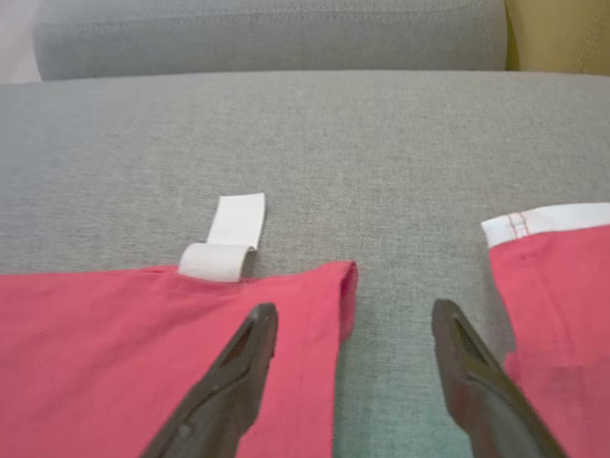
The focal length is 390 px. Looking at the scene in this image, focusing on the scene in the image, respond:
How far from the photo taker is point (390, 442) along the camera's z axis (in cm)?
13.2

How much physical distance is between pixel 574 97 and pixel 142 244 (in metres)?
0.285

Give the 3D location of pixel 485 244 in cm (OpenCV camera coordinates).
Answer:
(8.6, 0.7, 17.9)

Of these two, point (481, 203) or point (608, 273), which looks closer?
point (608, 273)

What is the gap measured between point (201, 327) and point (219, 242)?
0.149ft

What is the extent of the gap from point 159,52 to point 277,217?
13.55 inches

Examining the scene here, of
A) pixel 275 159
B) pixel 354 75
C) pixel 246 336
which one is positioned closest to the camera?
pixel 246 336

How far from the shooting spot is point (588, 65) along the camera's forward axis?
363mm

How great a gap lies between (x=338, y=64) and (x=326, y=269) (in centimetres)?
33.0

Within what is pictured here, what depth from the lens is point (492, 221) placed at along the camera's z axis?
0.159 metres

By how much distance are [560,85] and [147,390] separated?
317mm

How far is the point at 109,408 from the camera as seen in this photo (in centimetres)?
15.1

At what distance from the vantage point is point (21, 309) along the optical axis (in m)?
0.177

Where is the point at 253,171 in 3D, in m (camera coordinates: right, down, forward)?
(-0.028, -0.031, 0.224)

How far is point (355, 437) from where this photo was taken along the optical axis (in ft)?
0.442

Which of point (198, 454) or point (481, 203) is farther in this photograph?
point (481, 203)

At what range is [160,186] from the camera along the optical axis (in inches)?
8.84

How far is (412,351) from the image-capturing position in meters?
0.151

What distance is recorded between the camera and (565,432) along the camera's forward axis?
0.336ft

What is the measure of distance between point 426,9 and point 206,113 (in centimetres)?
27.3

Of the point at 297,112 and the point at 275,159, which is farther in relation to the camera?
the point at 297,112

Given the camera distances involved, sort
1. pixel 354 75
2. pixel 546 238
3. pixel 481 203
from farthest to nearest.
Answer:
pixel 354 75, pixel 481 203, pixel 546 238

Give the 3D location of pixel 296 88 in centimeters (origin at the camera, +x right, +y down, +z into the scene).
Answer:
(-0.5, -9.6, 28.5)
